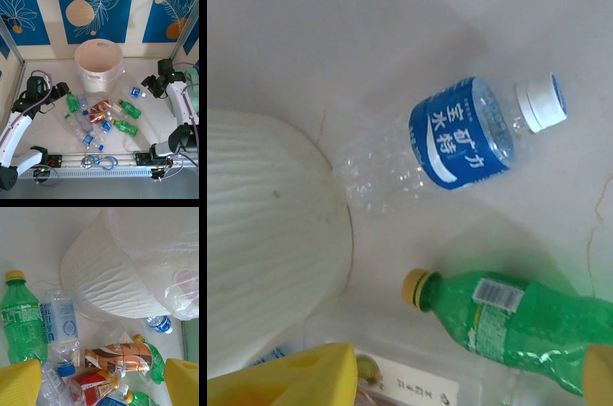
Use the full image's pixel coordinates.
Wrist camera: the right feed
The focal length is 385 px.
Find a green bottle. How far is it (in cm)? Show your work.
Pixel: (519, 318)
Opposite edges: (495, 361), (528, 281)
Size in the image = √((528 − 495)² + (361 − 281)²) = 87 px
Physical size ≈ 5.7 cm
Distance = focal length × physical size / size in the image = 385 × 5.7 / 87 = 25.2 cm
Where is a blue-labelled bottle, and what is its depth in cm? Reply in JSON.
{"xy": [446, 144], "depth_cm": 22.6}
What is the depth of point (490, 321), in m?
0.247
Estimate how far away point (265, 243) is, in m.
0.262
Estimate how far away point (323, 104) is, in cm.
33.6
